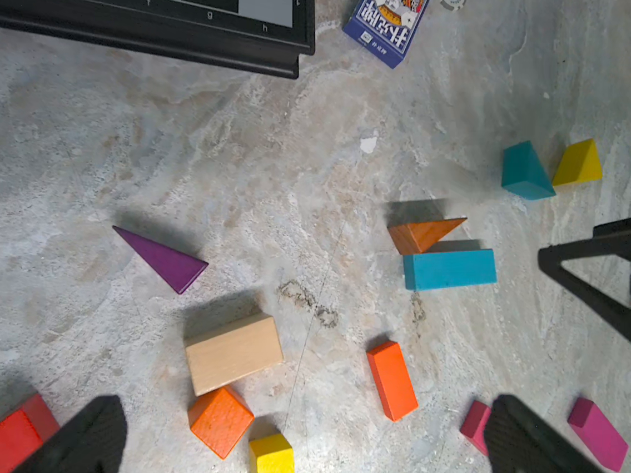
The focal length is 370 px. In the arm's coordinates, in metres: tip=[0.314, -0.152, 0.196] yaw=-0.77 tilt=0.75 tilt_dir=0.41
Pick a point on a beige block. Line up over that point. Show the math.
Beige block: pixel (234, 350)
Where the gripper would land: (220, 337)
Offset right in the image ≈ 0.010 m
Offset up in the image ≈ -0.009 m
Image right, in the arm's axes = (cos(yaw), sin(yaw)) = (cos(-0.77), sin(-0.77)) = (0.718, -0.696)
Image up, in the arm's axes = (-sin(yaw), cos(yaw)) = (0.696, 0.718)
Move = offset right * image right + offset up * image up = 0.010 * (0.718, -0.696) + (-0.009) * (0.696, 0.718) = (0.001, -0.013) m
Goal = tip + move = (0.314, -0.152) + (0.001, -0.013) = (0.315, -0.165) m
Length of the move = sqrt(0.001^2 + (-0.013)^2) = 0.013 m
Already lined up (within 0.02 m)? 0.013 < 0.02, so yes
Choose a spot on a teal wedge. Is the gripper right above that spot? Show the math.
Teal wedge: pixel (525, 173)
Where the gripper would land: (220, 337)
Offset right in the image ≈ 0.281 m
Offset up in the image ≈ 0.126 m
Image right, in the arm's axes = (cos(yaw), sin(yaw)) = (cos(-0.77), sin(-0.77)) = (0.718, -0.696)
Image up, in the arm's axes = (-sin(yaw), cos(yaw)) = (0.696, 0.718)
Move = offset right * image right + offset up * image up = 0.281 * (0.718, -0.696) + 0.126 * (0.696, 0.718) = (0.289, -0.105) m
Goal = tip + move = (0.314, -0.152) + (0.289, -0.105) = (0.603, -0.257) m
Length of the move = sqrt(0.289^2 + (-0.105)^2) = 0.307 m
Lined up (within 0.02 m)? 0.307 >= 0.02, so no
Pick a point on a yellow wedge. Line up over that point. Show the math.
Yellow wedge: pixel (577, 163)
Where the gripper would land: (220, 337)
Offset right in the image ≈ 0.364 m
Offset up in the image ≈ 0.146 m
Image right, in the arm's axes = (cos(yaw), sin(yaw)) = (cos(-0.77), sin(-0.77)) = (0.718, -0.696)
Image up, in the arm's axes = (-sin(yaw), cos(yaw)) = (0.696, 0.718)
Move = offset right * image right + offset up * image up = 0.364 * (0.718, -0.696) + 0.146 * (0.696, 0.718) = (0.363, -0.149) m
Goal = tip + move = (0.314, -0.152) + (0.363, -0.149) = (0.677, -0.301) m
Length of the move = sqrt(0.363^2 + (-0.149)^2) = 0.392 m
Already lined up (within 0.02 m)? 0.392 >= 0.02, so no
